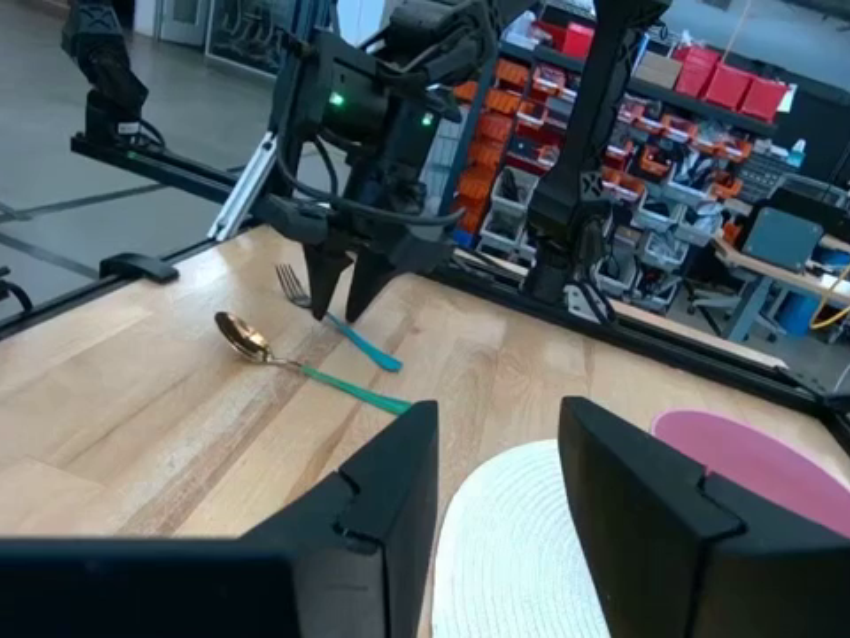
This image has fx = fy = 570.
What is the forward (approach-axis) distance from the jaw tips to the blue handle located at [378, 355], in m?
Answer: 0.368 m.
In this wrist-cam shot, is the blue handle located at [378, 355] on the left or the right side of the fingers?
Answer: Left.
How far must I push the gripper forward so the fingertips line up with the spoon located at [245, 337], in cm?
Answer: 31.0 cm.
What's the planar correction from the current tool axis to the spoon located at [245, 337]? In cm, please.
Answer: 16.3 cm to the left; 11.0 cm down.
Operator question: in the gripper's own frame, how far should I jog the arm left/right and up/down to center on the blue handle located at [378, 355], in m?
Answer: 0.068 m to the left; 0.150 m down.
